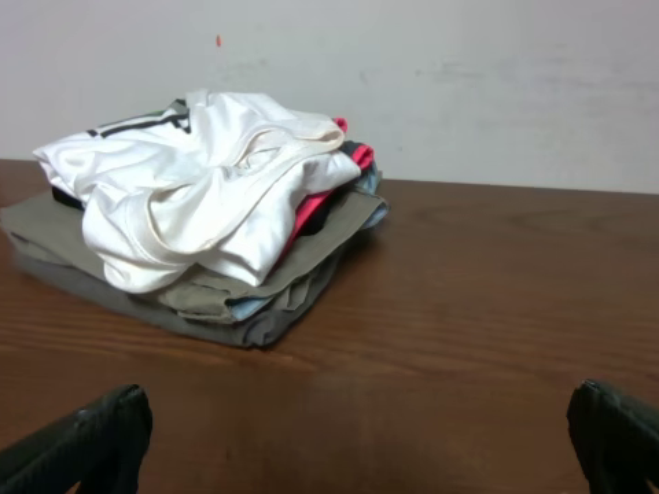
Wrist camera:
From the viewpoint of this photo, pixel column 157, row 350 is 33 cm away.
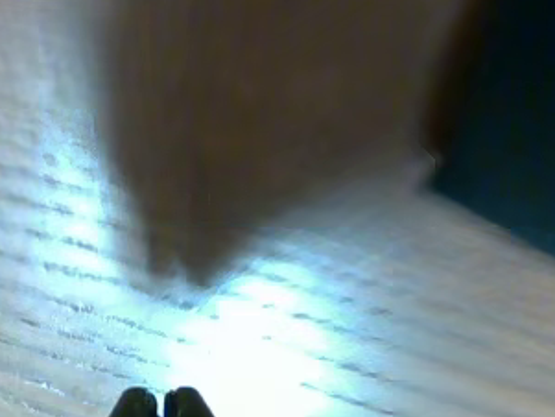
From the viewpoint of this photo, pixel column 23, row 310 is 11 cm away.
